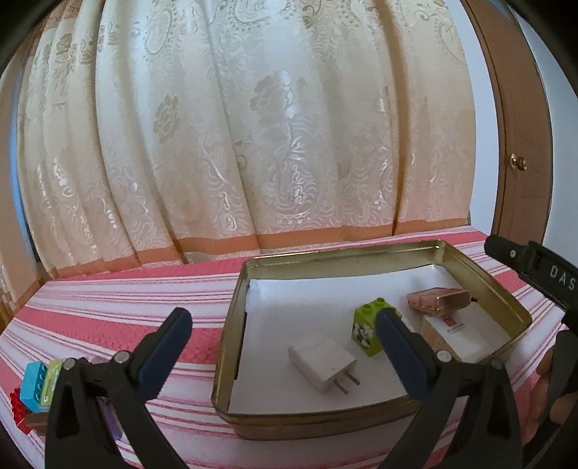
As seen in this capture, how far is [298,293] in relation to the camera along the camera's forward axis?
0.885 feet

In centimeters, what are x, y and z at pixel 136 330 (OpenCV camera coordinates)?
(-19.1, 11.0, 22.7)

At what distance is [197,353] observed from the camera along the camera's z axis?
20.0 centimetres

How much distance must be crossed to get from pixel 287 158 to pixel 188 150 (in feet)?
0.53

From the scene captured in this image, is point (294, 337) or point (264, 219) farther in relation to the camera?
point (264, 219)

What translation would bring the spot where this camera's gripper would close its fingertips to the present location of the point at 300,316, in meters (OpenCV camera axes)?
(0.020, 0.043, 0.104)

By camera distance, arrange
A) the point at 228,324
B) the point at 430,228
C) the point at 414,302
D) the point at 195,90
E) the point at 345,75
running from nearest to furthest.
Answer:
the point at 228,324 → the point at 414,302 → the point at 195,90 → the point at 345,75 → the point at 430,228

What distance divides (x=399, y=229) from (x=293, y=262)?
0.27 meters

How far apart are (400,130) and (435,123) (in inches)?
3.47

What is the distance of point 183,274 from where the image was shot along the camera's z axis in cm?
35.3

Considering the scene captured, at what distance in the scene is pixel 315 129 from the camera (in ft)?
1.00

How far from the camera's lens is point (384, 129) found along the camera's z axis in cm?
30.8

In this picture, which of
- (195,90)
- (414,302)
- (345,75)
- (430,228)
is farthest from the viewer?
(430,228)

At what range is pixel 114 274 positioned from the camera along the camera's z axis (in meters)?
0.36

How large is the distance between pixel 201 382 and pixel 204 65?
0.41m

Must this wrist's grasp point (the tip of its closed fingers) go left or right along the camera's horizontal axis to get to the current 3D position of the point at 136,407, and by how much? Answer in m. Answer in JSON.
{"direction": "left", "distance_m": 0.042}

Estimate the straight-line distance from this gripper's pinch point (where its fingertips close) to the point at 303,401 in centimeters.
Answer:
8.9

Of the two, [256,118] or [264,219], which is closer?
[256,118]

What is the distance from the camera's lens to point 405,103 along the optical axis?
0.924ft

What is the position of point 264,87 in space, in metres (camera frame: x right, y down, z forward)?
(-0.028, -0.245, 0.277)

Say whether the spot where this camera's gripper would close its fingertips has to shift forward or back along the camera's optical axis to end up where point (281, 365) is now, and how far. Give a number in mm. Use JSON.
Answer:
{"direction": "forward", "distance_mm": 48}

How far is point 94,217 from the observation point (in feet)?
1.04

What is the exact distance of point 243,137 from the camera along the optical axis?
1.056 ft

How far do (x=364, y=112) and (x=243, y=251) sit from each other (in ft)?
1.08

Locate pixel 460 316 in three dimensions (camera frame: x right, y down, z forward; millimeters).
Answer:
(172, 68, 154)

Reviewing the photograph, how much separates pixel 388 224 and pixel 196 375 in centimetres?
40.6

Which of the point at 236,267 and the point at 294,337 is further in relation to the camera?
the point at 236,267
